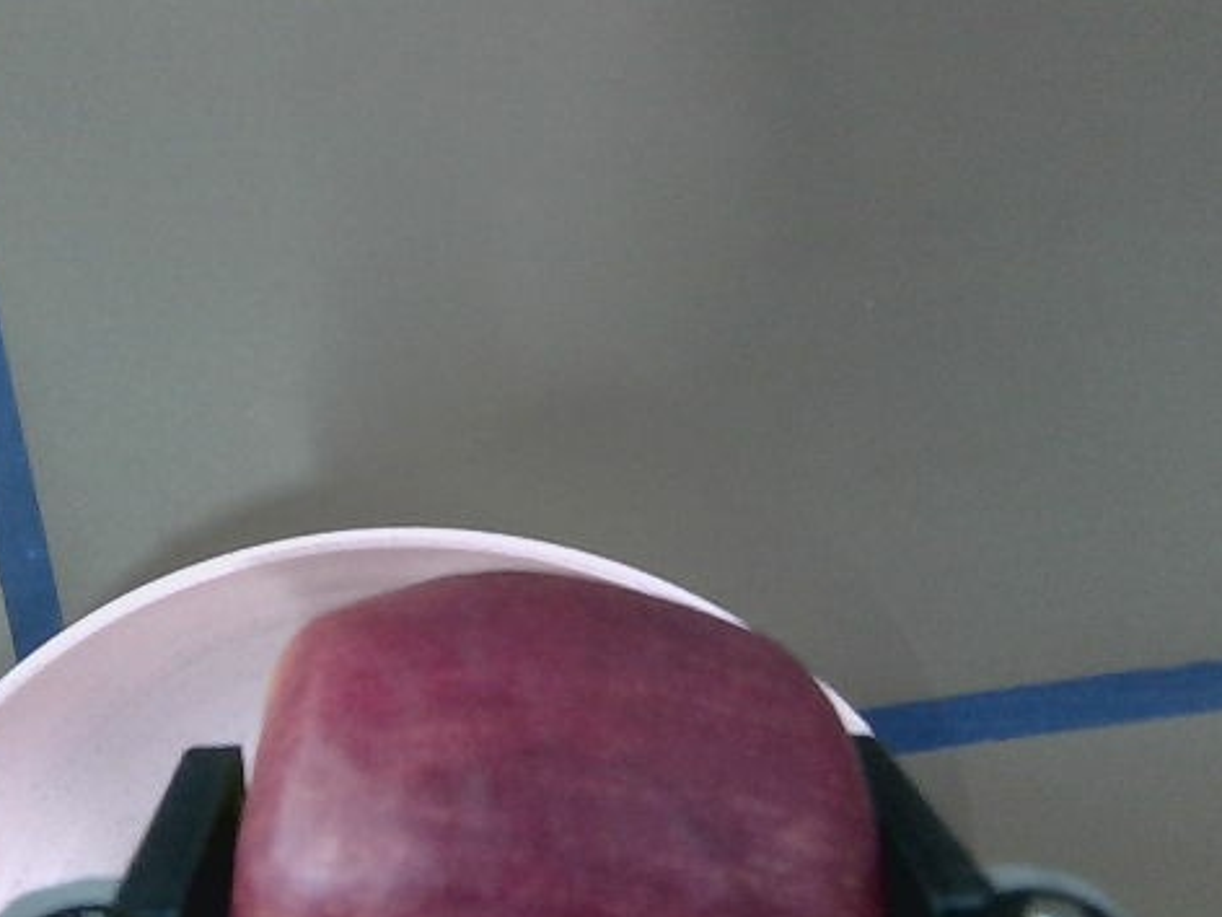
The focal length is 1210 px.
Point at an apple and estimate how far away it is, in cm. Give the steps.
Position in the image: (560, 845)
Endpoints: (239, 852), (878, 852)
Span in pixels = 878 - 239 = 639 px
Actual span ≈ 6.3 cm
Distance from the camera = focal length · actual span / span in pixels = 1210 · 6.3 / 639 = 11.9 cm
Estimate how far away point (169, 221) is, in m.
0.209
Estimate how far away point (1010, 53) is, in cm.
20.3
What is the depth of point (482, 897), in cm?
10.8
